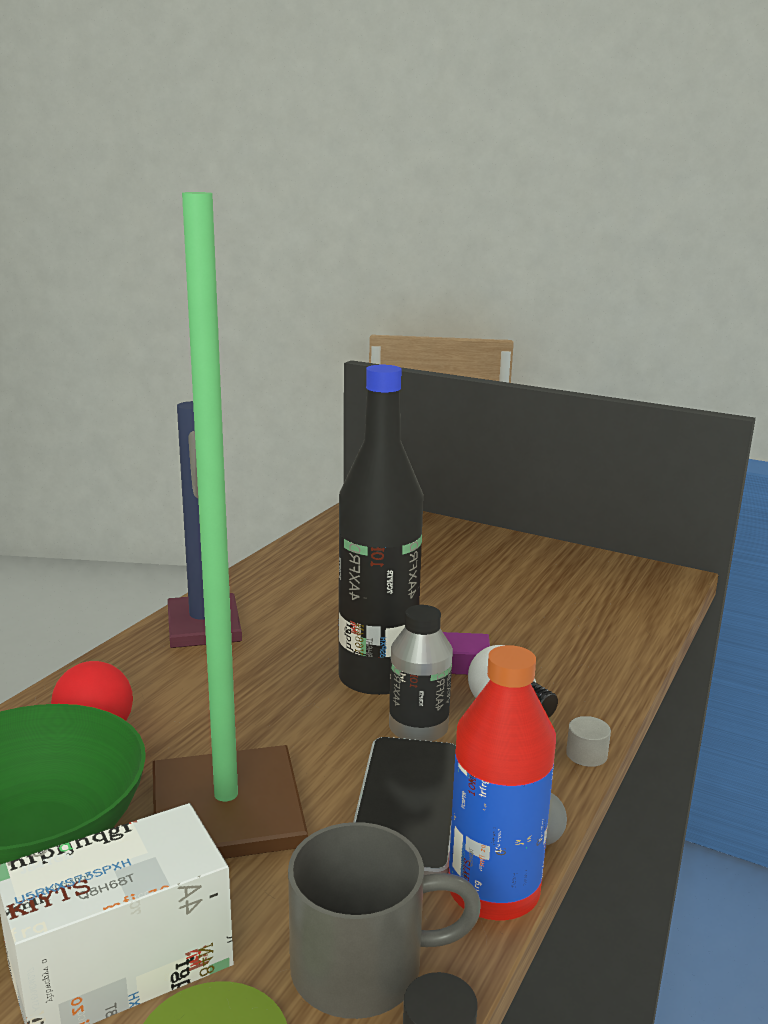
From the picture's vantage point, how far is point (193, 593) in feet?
3.253

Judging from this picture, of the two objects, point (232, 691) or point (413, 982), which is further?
point (232, 691)

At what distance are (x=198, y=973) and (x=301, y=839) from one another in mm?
130

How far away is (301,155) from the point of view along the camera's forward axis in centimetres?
280.3

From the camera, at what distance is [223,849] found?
2.262 feet

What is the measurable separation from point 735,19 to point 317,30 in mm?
1130

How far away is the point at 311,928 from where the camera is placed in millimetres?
557

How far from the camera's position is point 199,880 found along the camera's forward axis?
570 mm

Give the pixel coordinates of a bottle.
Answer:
(420, 677)

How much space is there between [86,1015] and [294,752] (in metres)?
0.287

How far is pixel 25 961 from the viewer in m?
0.526

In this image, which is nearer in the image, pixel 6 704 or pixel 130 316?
pixel 6 704

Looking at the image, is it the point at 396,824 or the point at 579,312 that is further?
the point at 579,312

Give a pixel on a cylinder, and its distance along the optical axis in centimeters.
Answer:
[588, 741], 79.6 centimeters

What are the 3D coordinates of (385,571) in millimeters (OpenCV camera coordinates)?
(1, 53, 855)

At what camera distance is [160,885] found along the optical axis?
562 mm

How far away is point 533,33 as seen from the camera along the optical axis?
2.634 m

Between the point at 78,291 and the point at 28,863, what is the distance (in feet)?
8.847

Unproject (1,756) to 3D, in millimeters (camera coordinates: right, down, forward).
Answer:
(-299, 191, 753)
